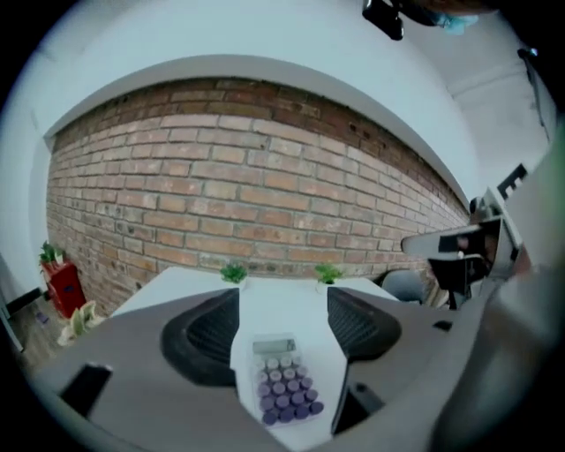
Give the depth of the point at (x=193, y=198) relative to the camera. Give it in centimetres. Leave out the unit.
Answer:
37.4
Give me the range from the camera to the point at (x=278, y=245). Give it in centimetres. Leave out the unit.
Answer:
44.2
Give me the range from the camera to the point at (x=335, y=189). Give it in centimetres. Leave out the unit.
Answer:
45.2
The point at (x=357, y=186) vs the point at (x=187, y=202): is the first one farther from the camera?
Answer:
yes
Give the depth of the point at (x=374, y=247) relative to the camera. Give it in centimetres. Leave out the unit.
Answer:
52.2
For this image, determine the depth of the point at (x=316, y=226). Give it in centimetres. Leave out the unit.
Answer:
45.7
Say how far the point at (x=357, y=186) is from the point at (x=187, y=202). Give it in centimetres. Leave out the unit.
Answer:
61.2
